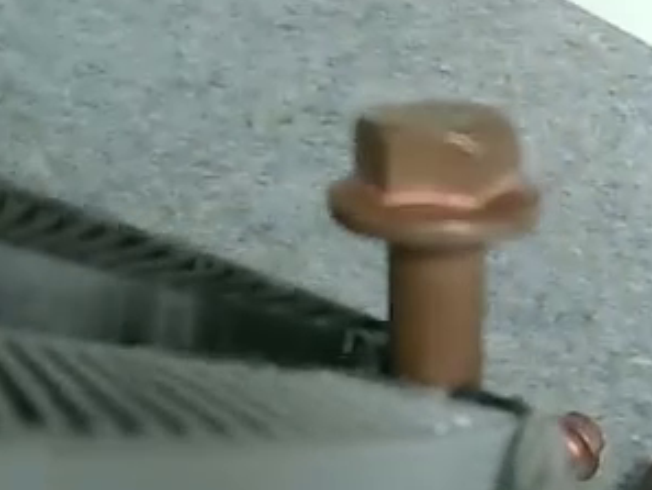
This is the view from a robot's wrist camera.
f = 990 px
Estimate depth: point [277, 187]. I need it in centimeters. About 34.1 centimeters
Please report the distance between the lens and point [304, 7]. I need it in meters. About 0.451 meters
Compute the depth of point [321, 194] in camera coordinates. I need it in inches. About 13.5 inches
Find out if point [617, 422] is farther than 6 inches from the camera Yes
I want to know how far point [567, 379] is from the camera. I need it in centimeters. About 28.4 centimeters
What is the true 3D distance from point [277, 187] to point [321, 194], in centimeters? About 1.5 centimeters
